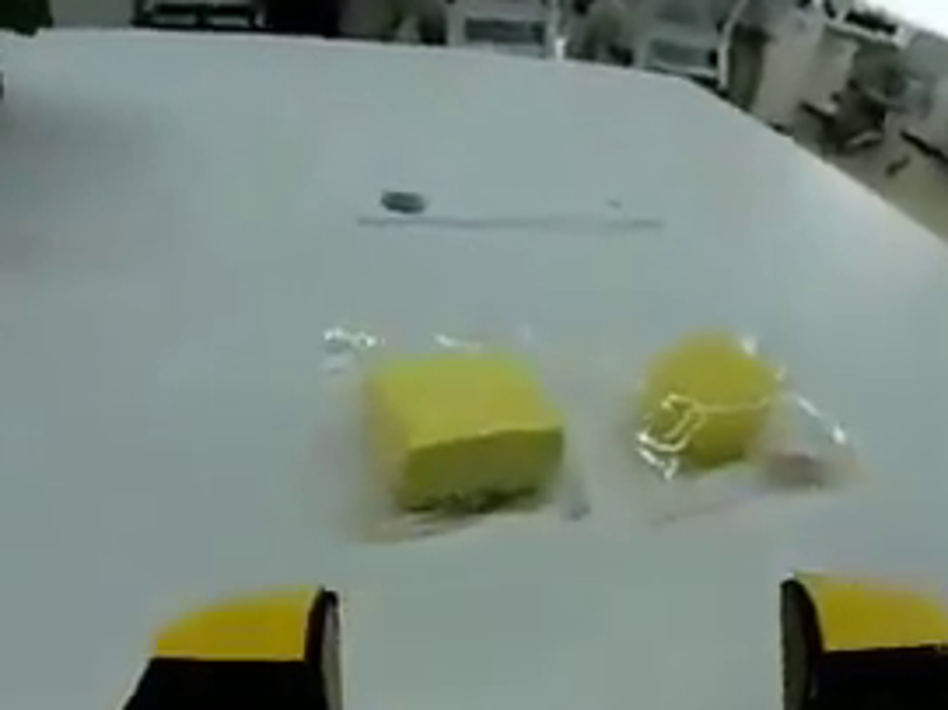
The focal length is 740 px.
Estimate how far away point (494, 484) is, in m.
0.354
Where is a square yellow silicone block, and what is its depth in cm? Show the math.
Position in the image: (467, 431)
Opposite edges: (374, 439), (558, 418)
Size in the image = sqrt((558 - 374)**2 + (439 - 418)**2) = 185 px
Actual size ~ 9.1 cm
Depth = focal length * actual size / size in the image = 740 * 9.1 / 185 = 36.4 cm
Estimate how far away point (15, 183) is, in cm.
50.0
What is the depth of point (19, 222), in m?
0.453
